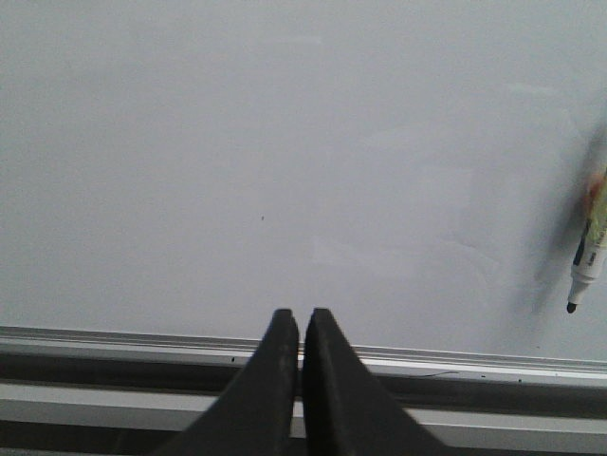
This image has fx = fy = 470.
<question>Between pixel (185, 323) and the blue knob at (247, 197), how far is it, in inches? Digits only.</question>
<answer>not in frame</answer>
<question>Give a pixel on the marker, and its distance along the optical axis in inches.</question>
<answer>(586, 261), 10 inches</answer>
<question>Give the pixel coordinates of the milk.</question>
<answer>not visible</answer>
<question>Tell me if pixel (297, 144) is nearer to the camera than 4.2 inches. Return a boolean.</question>
<answer>false</answer>
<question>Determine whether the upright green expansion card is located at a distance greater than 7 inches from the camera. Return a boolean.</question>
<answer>not found</answer>
